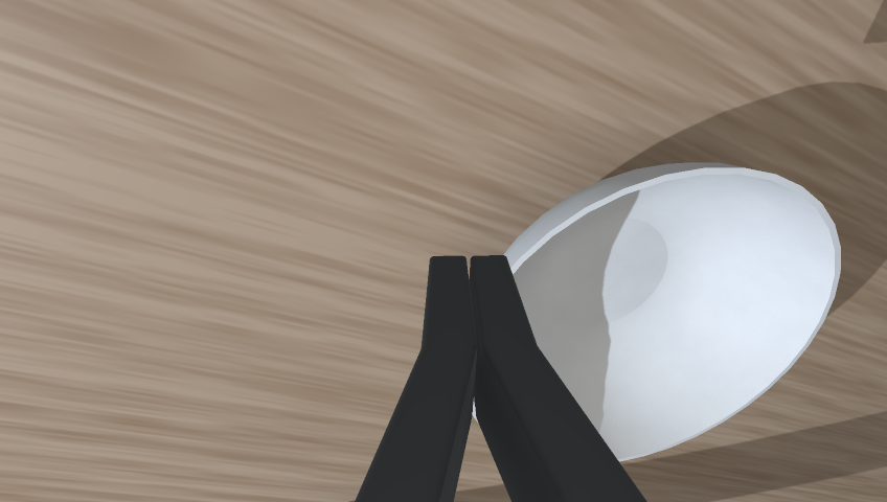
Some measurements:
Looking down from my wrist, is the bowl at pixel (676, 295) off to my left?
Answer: no
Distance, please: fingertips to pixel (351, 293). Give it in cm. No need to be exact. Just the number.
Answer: 18
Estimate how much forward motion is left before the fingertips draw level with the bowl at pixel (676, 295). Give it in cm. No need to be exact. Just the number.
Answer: 15
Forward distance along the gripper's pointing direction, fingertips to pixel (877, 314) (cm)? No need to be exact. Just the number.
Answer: 18
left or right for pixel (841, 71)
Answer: right
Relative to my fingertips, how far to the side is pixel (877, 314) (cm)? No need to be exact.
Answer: right by 32
